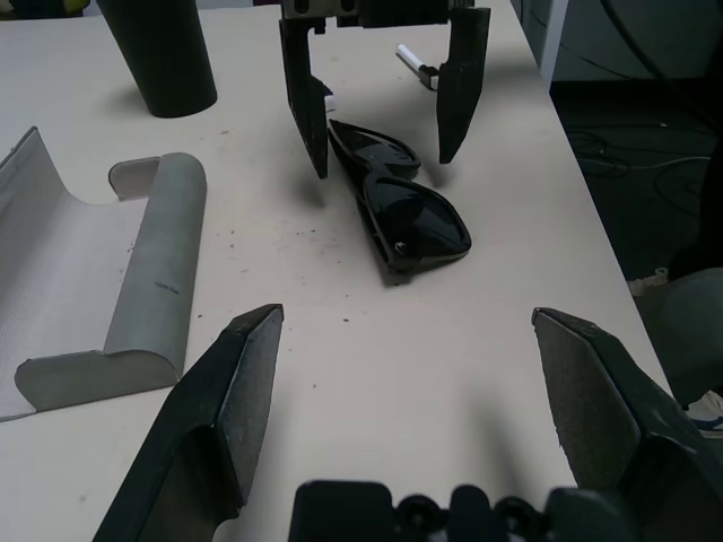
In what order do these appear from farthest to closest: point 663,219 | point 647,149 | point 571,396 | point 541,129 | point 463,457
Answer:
point 647,149 → point 663,219 → point 541,129 → point 463,457 → point 571,396

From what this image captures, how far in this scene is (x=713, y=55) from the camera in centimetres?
187.3

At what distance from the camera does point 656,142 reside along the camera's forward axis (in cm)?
168.8

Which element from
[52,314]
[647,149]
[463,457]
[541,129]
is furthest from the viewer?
[647,149]

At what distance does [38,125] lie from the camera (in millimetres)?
376

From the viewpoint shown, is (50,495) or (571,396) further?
(50,495)

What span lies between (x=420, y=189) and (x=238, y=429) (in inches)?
6.64

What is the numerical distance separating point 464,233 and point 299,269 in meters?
0.082

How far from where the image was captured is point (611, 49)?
1.911 m

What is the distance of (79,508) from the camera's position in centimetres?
14.2

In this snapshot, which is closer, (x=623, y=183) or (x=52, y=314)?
(x=52, y=314)

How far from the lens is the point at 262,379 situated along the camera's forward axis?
4.17 inches

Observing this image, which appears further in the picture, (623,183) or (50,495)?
(623,183)

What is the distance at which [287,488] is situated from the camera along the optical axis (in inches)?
5.57

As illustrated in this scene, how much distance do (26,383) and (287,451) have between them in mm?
101

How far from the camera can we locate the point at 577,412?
0.305ft

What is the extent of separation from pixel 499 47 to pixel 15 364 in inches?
17.45

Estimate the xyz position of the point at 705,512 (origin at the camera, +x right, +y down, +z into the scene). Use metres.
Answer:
(0.049, 0.034, 0.063)

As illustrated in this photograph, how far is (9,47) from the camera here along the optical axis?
0.572 metres

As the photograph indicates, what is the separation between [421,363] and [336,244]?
8.4 cm

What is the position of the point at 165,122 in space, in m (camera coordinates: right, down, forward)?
(-0.161, -0.124, 0.360)

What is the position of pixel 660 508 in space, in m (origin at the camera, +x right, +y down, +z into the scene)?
(0.048, 0.038, 0.071)

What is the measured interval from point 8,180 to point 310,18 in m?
0.162
